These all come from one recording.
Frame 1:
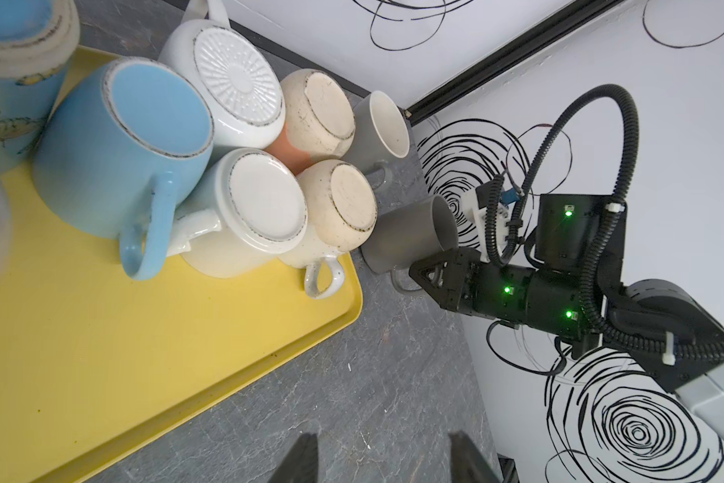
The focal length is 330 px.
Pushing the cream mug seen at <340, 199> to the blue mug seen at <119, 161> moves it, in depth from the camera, closer
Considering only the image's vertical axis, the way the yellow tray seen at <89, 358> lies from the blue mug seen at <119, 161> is down.
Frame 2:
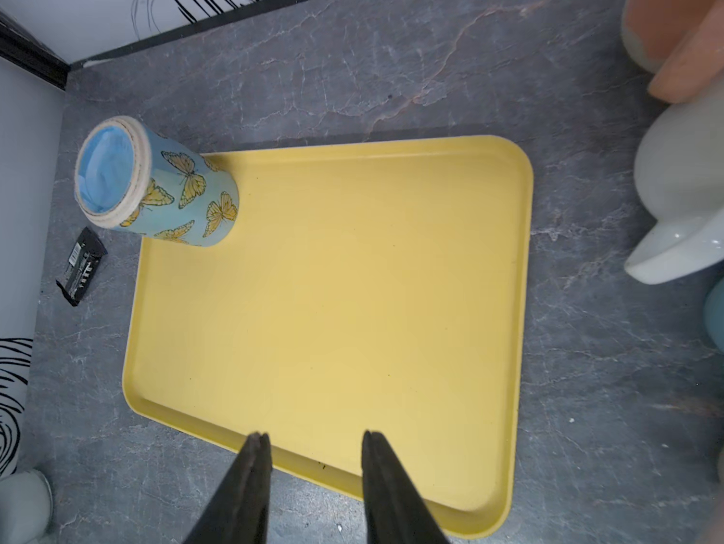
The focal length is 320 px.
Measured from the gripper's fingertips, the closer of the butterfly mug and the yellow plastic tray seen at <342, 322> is the yellow plastic tray.
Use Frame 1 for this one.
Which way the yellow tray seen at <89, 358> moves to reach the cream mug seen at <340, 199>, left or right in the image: right.
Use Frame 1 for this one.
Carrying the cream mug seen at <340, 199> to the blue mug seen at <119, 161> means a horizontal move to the left in the frame.
